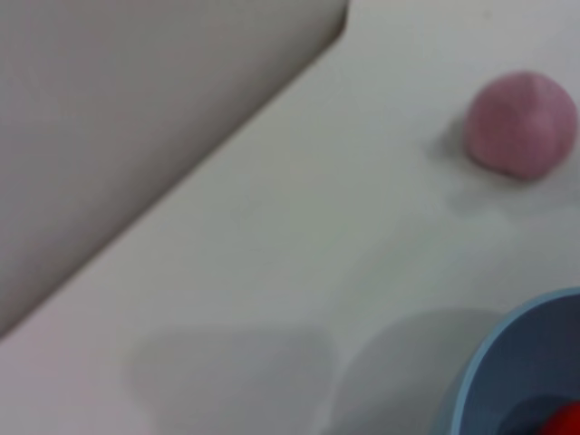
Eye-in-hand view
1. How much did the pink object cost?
I can't tell its price from the photo.
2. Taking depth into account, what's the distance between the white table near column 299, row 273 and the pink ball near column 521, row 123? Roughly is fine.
The straight-line distance between the white table near column 299, row 273 and the pink ball near column 521, row 123 is 15 cm.
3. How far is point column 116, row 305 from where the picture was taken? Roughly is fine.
Looking through the camera, point column 116, row 305 is about 32 cm away.
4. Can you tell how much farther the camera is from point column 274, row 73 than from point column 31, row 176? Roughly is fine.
With point column 31, row 176 set to zero depth, point column 274, row 73 sits at 13 cm.
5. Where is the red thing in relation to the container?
The red thing is in the blue container.
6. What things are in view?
A pink roundish object, a blue round container, something red, a white surface and a plain greyish shape along the upper left.
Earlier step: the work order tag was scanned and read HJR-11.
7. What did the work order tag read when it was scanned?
The work order tag read HJR-11.
